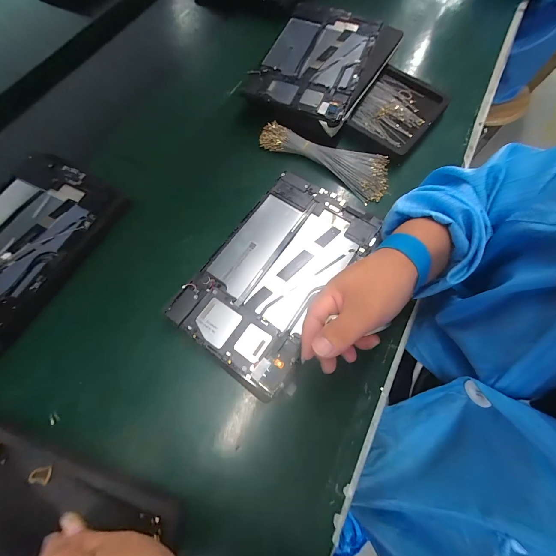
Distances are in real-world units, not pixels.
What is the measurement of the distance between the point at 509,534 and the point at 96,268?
0.441 metres

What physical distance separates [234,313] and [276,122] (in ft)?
0.937

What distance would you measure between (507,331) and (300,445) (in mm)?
212

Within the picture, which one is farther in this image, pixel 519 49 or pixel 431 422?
pixel 519 49

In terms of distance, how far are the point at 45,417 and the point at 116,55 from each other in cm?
64.8

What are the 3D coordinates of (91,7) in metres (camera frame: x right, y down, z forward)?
(-0.413, -0.597, 0.585)

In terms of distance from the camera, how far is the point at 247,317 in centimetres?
28.8

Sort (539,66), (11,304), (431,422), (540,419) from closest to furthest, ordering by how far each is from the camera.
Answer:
(540,419)
(431,422)
(11,304)
(539,66)

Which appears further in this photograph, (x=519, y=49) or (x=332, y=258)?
(x=519, y=49)

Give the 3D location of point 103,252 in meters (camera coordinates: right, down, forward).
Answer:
(-0.229, -0.033, 0.349)

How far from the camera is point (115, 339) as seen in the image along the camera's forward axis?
32.5 centimetres

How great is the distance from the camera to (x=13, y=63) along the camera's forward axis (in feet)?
2.687

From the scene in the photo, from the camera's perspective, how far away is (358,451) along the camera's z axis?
26.4 cm

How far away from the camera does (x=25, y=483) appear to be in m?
0.243

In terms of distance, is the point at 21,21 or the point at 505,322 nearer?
the point at 505,322

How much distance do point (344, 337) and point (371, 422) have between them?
0.458 feet

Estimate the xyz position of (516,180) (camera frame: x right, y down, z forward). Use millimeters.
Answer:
(200, -82, 222)

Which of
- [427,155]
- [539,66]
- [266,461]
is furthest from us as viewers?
[539,66]

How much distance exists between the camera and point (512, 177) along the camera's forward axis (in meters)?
0.227

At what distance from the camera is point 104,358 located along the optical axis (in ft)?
1.025

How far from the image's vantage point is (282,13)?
0.520 m

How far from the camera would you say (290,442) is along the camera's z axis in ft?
0.902

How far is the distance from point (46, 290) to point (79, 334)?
2.52 inches
